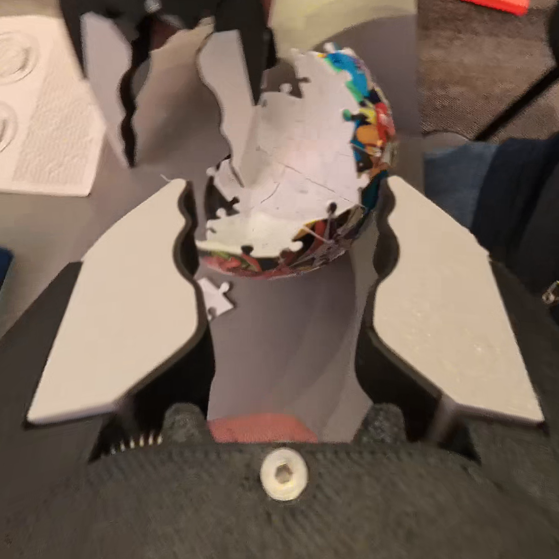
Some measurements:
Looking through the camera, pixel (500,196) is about 28.8 cm away.
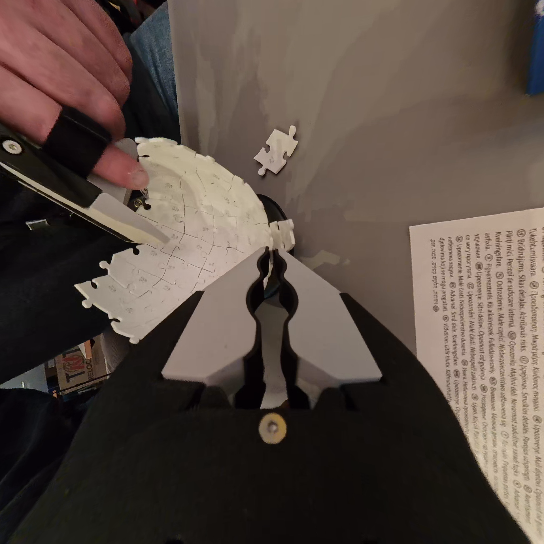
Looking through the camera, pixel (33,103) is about 11.0 cm away.
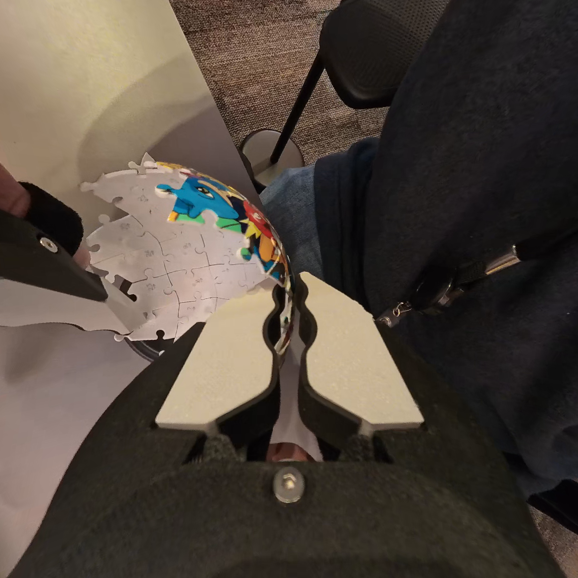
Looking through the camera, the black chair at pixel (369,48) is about 19.7 cm away.
